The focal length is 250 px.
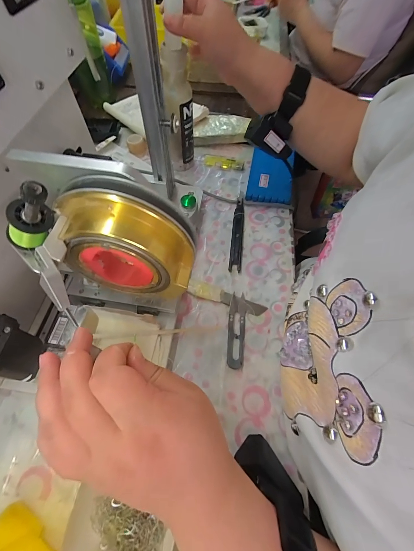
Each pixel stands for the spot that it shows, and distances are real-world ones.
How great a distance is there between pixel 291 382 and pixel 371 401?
0.317 feet

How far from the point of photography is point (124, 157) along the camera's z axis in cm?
49.7

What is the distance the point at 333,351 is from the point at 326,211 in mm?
982

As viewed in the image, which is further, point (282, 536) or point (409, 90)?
point (409, 90)

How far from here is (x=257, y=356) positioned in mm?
321

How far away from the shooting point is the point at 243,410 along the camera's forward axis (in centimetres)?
29.0

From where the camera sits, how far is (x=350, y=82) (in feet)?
2.428

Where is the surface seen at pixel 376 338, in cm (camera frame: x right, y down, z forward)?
(13.4, 5.0, 19.8)

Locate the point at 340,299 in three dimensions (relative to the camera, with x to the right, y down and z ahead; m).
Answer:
(0.124, 0.023, 0.233)

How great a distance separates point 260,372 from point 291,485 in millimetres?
110

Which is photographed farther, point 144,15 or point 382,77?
point 382,77

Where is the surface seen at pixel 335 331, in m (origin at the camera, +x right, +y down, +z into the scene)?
(0.118, 0.052, 0.231)

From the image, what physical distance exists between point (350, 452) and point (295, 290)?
0.660 ft

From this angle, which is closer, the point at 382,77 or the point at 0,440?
the point at 0,440

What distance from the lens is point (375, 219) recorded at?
0.216 metres

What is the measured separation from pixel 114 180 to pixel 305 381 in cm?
25.7

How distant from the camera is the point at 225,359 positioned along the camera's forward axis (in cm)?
31.7

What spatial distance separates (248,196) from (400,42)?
77.0 cm

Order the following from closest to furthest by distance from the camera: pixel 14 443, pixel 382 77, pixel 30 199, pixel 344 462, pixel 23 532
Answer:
pixel 30 199
pixel 344 462
pixel 23 532
pixel 14 443
pixel 382 77

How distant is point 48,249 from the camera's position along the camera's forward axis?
0.175m

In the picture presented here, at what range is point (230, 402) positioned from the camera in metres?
0.294

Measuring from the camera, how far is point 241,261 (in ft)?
1.269

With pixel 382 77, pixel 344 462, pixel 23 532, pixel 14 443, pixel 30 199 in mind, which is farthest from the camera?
pixel 382 77
